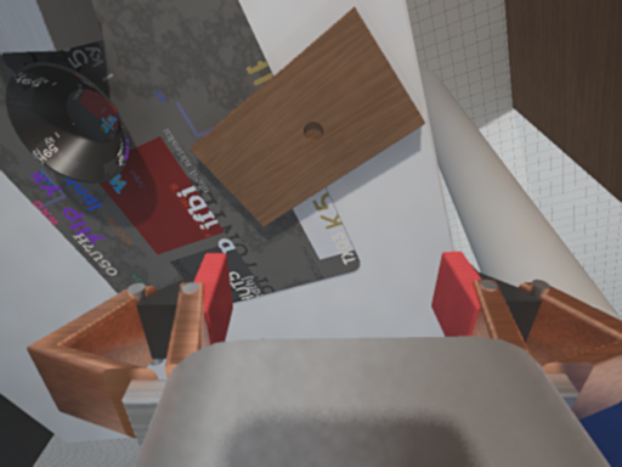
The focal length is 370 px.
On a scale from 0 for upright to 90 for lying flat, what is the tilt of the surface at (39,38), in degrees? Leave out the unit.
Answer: 90
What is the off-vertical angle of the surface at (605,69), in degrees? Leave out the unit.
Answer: 0
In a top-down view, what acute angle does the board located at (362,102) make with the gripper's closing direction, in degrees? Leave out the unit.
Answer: 38
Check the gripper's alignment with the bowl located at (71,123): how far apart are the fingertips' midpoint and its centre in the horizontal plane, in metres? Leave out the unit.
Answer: 0.19
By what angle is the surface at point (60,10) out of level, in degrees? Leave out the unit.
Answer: 90
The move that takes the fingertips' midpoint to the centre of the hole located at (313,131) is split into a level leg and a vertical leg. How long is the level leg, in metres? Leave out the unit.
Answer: 0.02
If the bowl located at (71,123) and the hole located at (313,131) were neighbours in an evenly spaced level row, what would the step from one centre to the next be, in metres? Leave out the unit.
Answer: 0.16
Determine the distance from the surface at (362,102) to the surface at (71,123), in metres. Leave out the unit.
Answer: 0.21
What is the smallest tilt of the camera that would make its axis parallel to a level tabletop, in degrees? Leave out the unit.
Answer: 55
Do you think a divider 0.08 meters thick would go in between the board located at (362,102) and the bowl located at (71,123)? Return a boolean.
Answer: False
